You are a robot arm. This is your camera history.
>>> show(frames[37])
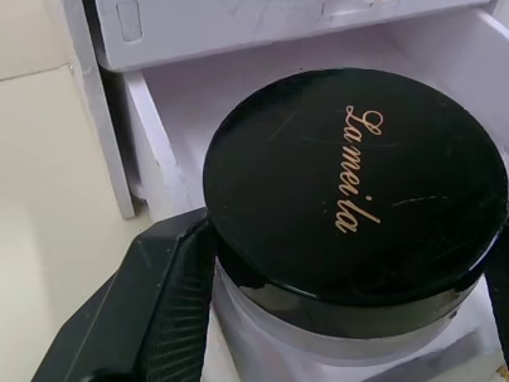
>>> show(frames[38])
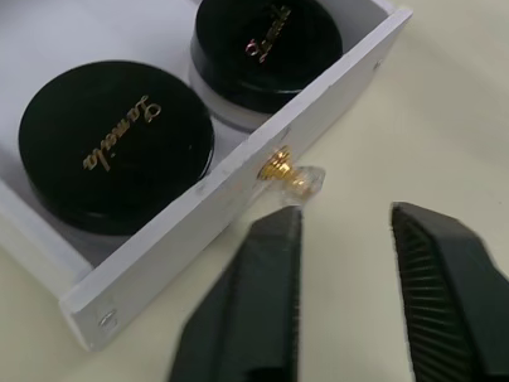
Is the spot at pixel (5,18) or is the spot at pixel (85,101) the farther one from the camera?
The spot at pixel (5,18).

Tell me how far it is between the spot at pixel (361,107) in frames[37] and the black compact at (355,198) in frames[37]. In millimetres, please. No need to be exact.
Approx. 20 millimeters.

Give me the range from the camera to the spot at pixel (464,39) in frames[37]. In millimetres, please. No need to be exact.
Approx. 188 millimeters.

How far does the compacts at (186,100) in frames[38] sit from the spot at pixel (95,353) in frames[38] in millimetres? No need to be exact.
Approx. 78 millimeters.

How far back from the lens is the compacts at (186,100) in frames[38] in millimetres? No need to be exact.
Approx. 152 millimeters.

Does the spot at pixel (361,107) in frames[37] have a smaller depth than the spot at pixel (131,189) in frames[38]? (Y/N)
Y.

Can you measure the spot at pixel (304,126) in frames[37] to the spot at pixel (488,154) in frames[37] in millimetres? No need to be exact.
Approx. 32 millimeters.

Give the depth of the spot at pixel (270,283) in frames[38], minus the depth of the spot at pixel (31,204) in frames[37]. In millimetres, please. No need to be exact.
-123 millimeters.

